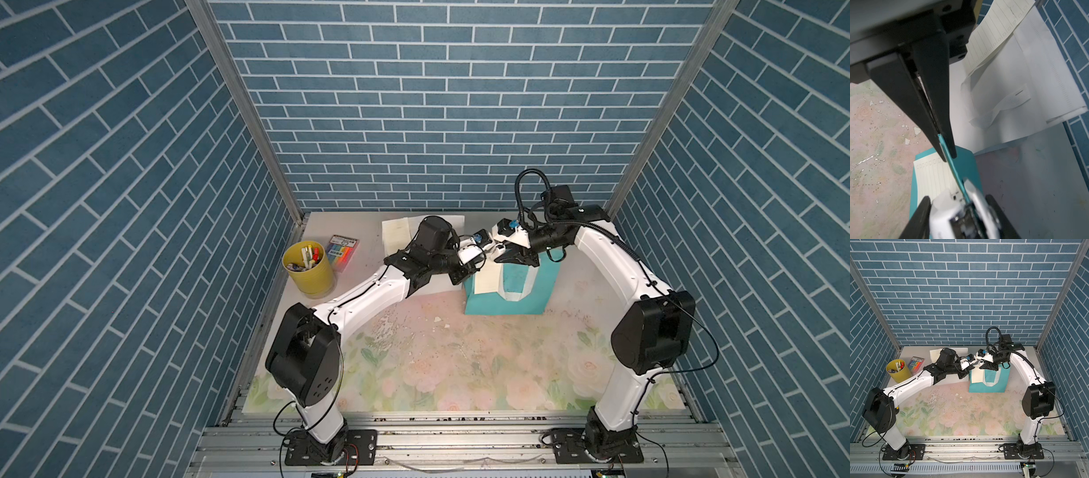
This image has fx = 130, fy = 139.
**How far away from the viewer does the spot at (1053, 155) sit?
(1) 21 centimetres
(2) 43 centimetres**
2

**I'm wondering how far the spot at (1033, 66) is from the spot at (858, 151).
(1) 64 centimetres
(2) 38 centimetres
(3) 110 centimetres**
2

**Report the depth value at the spot at (1066, 207).
(1) 81 centimetres
(2) 176 centimetres
(3) 37 centimetres**
3

**So how far away from us is the spot at (1043, 40) in this picture?
(1) 9 centimetres
(2) 19 centimetres**
2

**Next, the distance between the spot at (1024, 218) and the spot at (1043, 40).
(1) 22 centimetres
(2) 35 centimetres**
2

**What's the distance to the spot at (858, 151) from the camera position?
(1) 28 centimetres
(2) 57 centimetres
(3) 116 centimetres
(4) 237 centimetres**
1

**What depth does the camera see the spot at (1033, 66) at?
(1) 10 centimetres
(2) 14 centimetres
(3) 28 centimetres
(4) 20 centimetres**
4

**How far into the scene is the spot at (1024, 218), counting from the camera?
(1) 33 centimetres
(2) 17 centimetres**
1

